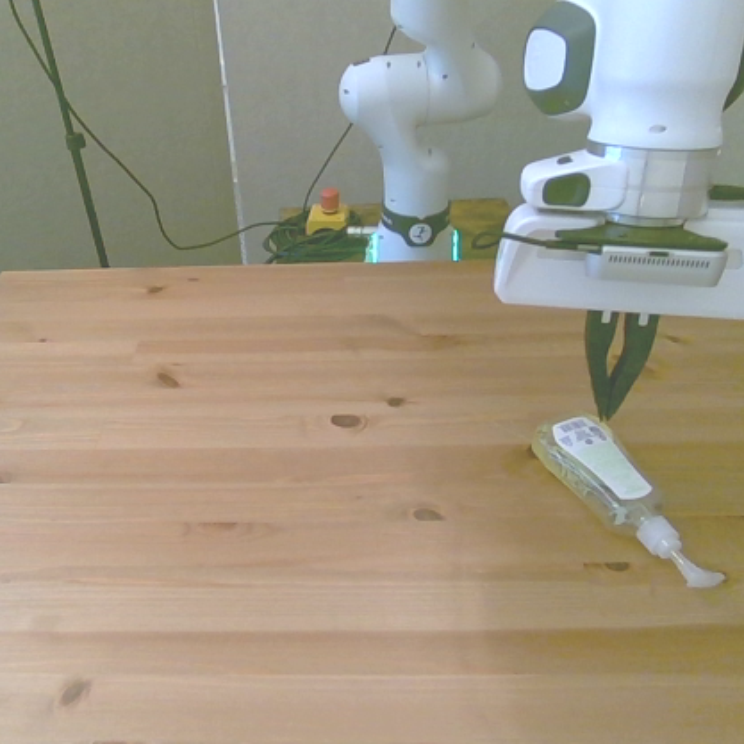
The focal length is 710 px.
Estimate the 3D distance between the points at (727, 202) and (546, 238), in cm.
12.5
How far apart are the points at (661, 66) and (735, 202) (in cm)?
12.4
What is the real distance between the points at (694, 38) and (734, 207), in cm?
13.2
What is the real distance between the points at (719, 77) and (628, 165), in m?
0.07
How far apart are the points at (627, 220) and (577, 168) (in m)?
0.05
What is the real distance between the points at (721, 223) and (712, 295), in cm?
5.3
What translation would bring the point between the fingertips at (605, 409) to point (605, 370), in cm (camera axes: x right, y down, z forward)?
-1.0, -3.4, -2.3
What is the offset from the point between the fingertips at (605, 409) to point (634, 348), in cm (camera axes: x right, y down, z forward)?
0.8, -5.1, -3.4
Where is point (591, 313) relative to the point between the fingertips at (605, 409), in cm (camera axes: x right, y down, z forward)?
-2.6, -7.9, -3.7
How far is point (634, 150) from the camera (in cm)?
47.0
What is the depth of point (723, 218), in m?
0.49
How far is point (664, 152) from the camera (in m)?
0.46
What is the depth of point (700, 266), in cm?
50.8
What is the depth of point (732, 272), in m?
0.51
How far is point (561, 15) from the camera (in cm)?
51.7
